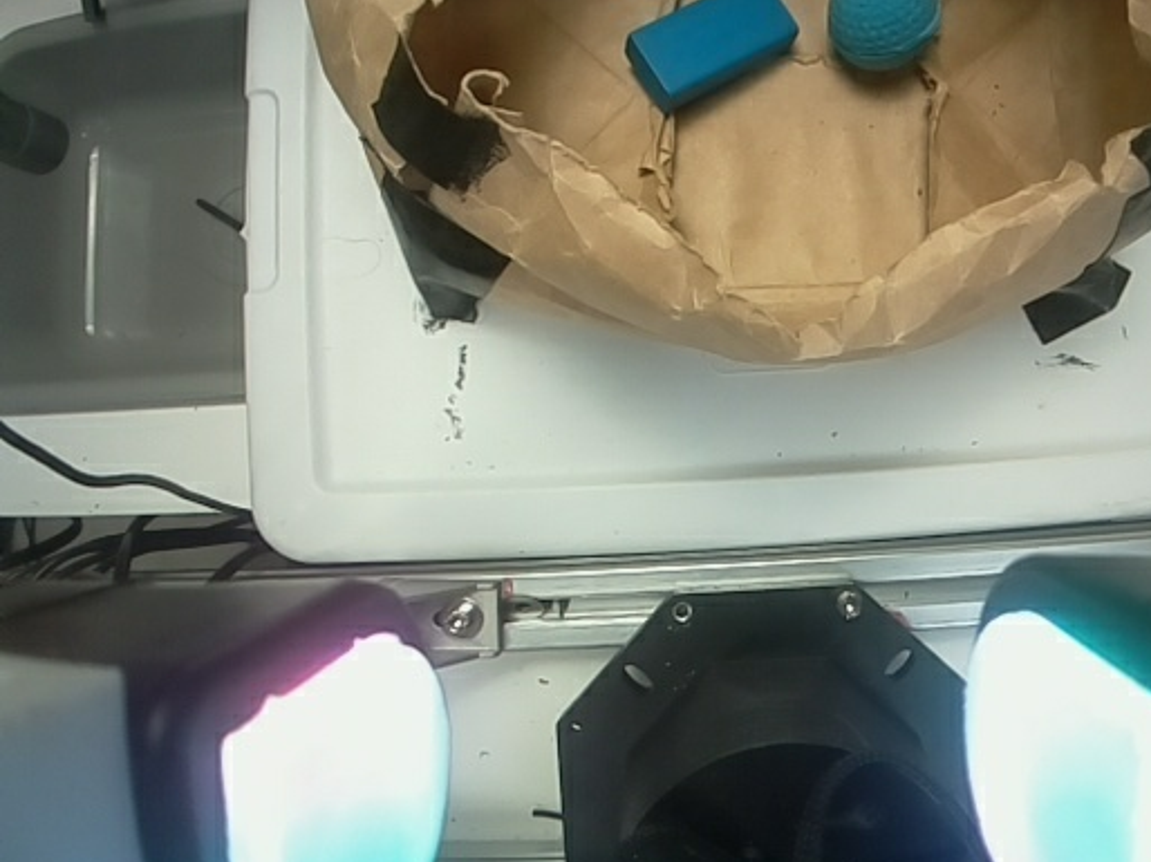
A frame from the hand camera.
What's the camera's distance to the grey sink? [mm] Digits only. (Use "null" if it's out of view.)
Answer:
299
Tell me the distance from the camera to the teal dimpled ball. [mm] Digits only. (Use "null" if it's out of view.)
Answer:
258
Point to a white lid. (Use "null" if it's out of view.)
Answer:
(737, 437)
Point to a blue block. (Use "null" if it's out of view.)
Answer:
(708, 41)
